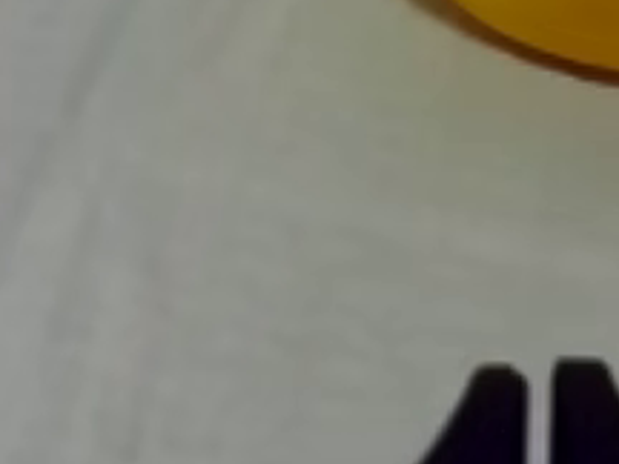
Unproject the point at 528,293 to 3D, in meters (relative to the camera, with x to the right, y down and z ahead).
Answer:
(0.065, 0.018, 0.328)

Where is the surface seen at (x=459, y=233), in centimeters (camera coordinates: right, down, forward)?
(4.6, 0.0, 34.0)

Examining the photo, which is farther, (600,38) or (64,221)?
(600,38)

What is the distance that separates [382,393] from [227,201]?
7.9 cm

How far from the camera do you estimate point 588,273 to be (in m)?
0.334

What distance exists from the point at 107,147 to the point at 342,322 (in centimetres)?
9.7

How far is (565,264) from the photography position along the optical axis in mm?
336

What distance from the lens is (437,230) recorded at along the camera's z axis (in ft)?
1.118

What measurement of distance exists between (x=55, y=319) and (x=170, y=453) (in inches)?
2.10

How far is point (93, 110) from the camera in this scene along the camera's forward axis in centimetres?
36.2

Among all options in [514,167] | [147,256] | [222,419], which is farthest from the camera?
[514,167]

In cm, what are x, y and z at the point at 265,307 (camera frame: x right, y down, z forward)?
(-1.3, 2.1, 31.9)

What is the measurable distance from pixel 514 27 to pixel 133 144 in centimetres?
14.0

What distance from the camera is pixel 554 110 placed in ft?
1.239

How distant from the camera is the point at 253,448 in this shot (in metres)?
0.290

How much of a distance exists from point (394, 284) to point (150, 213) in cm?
7.7

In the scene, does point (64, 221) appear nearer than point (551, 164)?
Yes

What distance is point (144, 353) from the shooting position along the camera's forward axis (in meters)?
0.306

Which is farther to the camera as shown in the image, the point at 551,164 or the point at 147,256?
the point at 551,164

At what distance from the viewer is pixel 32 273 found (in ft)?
1.048

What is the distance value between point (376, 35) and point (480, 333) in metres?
0.128

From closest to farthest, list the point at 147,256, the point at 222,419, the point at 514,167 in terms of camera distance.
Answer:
the point at 222,419
the point at 147,256
the point at 514,167

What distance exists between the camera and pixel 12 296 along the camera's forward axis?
314 millimetres
